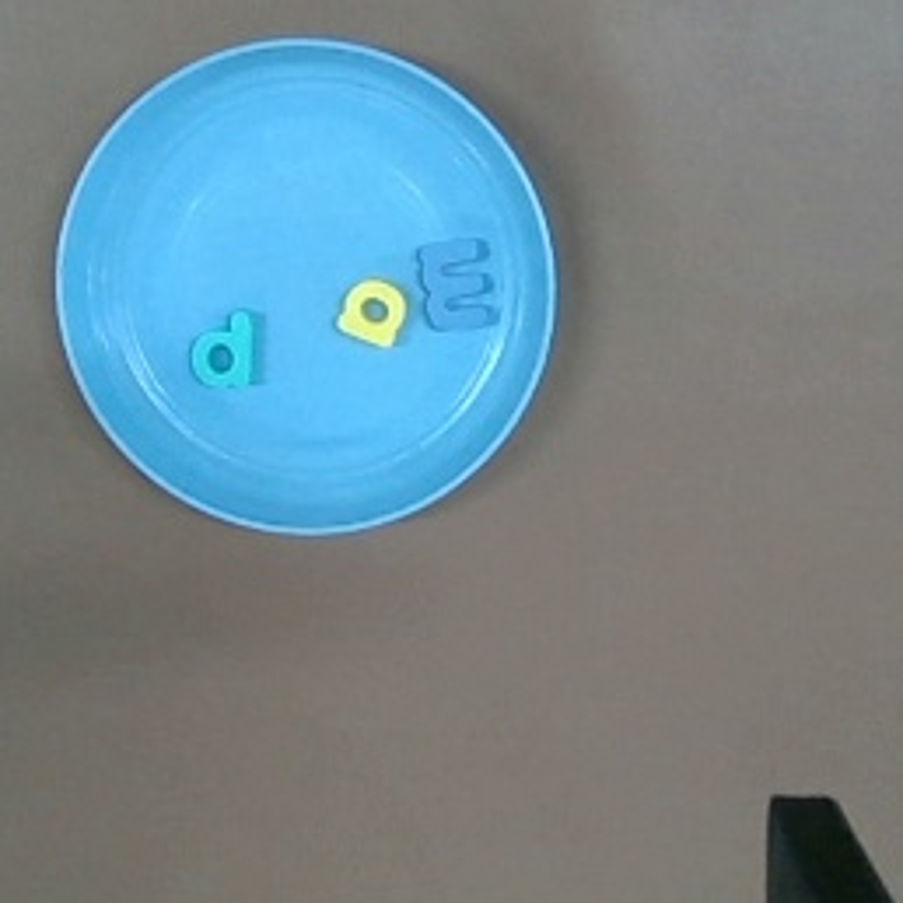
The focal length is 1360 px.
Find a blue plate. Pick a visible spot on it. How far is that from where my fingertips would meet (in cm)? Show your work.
Where the fingertips would meet: at (373, 829), depth: about 16.4 cm
Blue plate: at (302, 239), depth: about 55.6 cm
Forward = object depth - fingertip depth = 55.6 - 16.4 = 39.2 cm
Right of the fingertips: about -5.3 cm
Down from the fingertips: about -9.3 cm
Total distance = sqrt(forward^2 + right^2 + down^2) = sqrt(39.2^2 + (-5.3)^2 + (-9.3)^2) = 40.6 cm
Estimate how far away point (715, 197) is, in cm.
55.7
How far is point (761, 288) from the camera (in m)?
0.562
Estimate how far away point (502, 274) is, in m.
0.554
